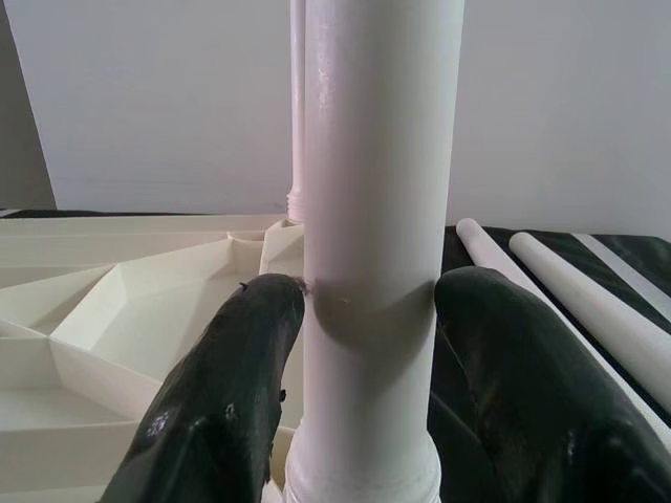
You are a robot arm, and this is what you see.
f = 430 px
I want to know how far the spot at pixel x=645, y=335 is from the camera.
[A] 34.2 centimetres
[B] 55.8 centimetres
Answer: A
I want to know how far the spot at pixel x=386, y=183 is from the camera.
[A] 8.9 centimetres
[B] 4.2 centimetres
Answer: A
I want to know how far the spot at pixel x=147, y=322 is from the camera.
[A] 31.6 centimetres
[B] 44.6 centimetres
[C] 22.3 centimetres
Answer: A
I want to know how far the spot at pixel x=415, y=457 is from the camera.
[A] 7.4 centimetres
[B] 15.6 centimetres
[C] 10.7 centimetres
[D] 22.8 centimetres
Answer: C
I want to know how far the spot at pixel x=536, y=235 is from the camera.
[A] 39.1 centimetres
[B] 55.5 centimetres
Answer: B
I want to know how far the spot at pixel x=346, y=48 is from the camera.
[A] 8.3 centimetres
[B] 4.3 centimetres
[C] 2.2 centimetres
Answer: A
